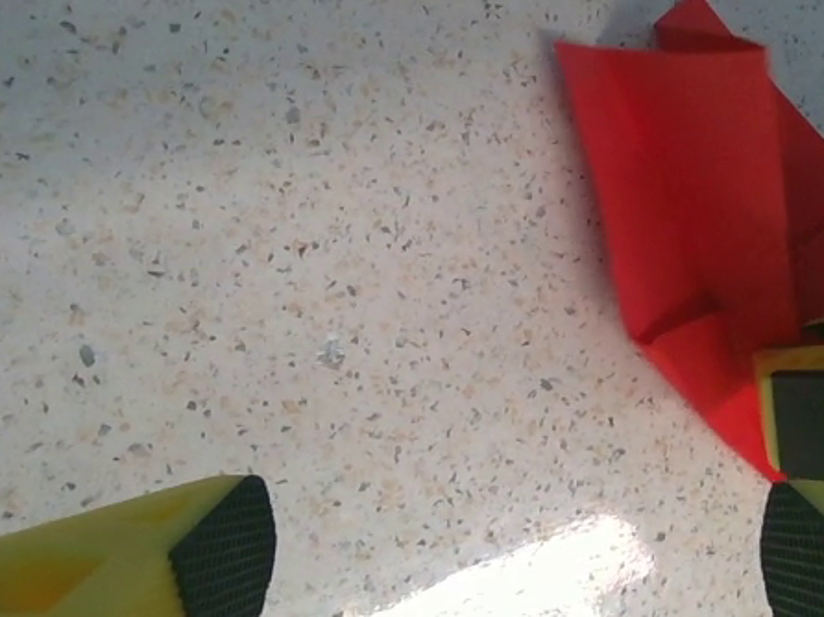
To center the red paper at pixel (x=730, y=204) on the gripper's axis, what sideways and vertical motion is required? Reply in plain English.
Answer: It's 0.075 meters right and 0.028 meters down in the gripper's frame.
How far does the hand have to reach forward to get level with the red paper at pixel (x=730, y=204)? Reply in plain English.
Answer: That'd be 0.167 meters.
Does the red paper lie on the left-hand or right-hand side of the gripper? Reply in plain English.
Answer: Should be right.
